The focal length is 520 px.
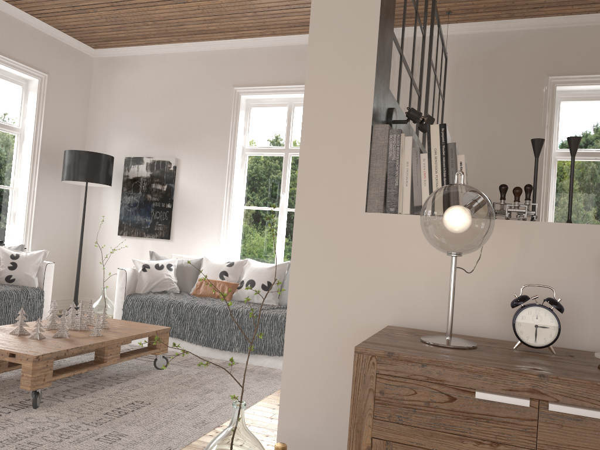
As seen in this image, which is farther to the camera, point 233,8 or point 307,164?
point 233,8

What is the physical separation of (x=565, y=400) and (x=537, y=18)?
4.39 m

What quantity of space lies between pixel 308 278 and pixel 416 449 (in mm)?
662

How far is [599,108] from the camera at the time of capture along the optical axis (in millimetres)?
4551

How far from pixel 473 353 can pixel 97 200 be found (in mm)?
5691

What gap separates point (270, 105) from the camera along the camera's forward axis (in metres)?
5.63

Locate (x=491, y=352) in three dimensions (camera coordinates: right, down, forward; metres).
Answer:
(0.44, 0.30, 1.21)

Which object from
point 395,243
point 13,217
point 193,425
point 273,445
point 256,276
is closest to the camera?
point 395,243

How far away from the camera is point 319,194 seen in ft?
5.38

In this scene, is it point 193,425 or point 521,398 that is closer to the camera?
point 521,398

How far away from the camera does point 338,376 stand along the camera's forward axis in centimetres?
158

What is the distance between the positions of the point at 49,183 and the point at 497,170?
4.68 m

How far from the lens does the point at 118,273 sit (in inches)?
179

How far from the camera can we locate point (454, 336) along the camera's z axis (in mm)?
1405

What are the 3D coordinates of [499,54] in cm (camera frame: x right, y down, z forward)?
(179, -153, 467)

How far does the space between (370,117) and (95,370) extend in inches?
112

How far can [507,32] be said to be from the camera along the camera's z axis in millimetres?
4658

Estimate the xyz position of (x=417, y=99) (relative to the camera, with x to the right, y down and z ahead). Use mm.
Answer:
(706, -756, 3124)

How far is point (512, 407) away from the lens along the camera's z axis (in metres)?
1.03

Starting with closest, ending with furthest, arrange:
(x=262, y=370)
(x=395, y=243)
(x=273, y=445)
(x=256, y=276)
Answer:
(x=395, y=243) → (x=273, y=445) → (x=262, y=370) → (x=256, y=276)

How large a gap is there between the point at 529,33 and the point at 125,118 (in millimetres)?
4336

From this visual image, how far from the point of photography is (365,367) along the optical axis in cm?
114

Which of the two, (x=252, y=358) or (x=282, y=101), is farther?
(x=282, y=101)
